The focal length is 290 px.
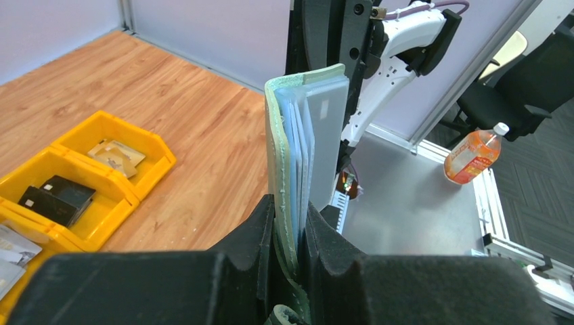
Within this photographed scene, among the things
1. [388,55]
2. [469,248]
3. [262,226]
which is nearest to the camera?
[262,226]

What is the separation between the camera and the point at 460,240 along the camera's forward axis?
0.74 m

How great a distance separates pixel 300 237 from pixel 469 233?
81.5 centimetres

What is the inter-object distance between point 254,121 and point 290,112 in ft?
2.33

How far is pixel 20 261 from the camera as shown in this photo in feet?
1.44

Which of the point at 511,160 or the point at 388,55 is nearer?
the point at 388,55

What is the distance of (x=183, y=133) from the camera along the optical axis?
718 mm

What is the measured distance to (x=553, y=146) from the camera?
9.991 feet

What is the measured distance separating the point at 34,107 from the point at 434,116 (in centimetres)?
101.9

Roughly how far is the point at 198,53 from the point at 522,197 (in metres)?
2.65

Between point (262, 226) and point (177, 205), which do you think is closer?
point (262, 226)

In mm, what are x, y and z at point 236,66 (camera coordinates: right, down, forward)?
(-185, -328, 969)

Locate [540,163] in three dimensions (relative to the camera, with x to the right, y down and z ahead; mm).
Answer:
(2367, -18, 2751)

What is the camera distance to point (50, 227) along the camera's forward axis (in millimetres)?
432

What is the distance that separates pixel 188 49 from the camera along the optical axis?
38.46 inches

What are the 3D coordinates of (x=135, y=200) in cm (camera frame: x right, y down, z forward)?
(-29.0, 6.5, 53.9)

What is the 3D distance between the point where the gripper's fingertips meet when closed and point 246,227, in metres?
0.05

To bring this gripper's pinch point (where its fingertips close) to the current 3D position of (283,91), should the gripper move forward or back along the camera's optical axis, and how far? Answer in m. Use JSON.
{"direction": "back", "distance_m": 0.025}

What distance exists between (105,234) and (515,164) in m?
3.19

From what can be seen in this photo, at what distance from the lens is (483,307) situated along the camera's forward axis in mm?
30

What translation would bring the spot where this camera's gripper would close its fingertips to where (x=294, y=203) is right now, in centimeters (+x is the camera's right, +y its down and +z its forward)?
(0.2, -0.4, -3.7)

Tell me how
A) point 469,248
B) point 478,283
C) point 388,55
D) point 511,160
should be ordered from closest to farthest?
point 478,283
point 388,55
point 469,248
point 511,160

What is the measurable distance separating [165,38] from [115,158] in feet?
1.82

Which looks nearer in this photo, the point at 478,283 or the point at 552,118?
the point at 478,283

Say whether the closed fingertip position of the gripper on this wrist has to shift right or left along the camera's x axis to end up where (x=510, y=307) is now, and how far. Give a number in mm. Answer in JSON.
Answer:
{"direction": "right", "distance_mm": 24}

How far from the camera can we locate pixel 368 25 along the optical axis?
227 millimetres

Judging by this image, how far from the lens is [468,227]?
777 millimetres
